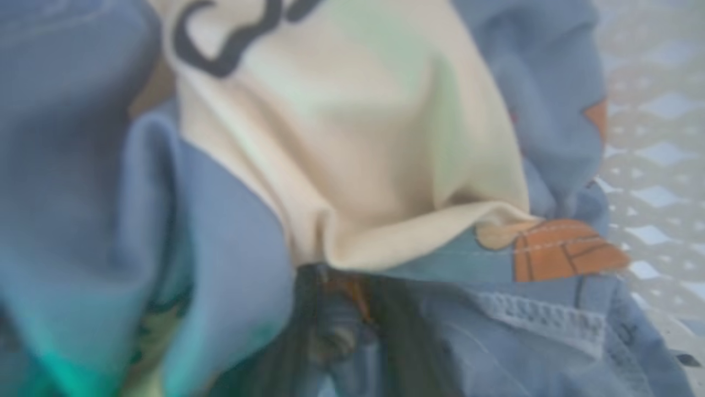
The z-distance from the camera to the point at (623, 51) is 15.4 cm.
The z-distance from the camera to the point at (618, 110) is 16.0 cm.
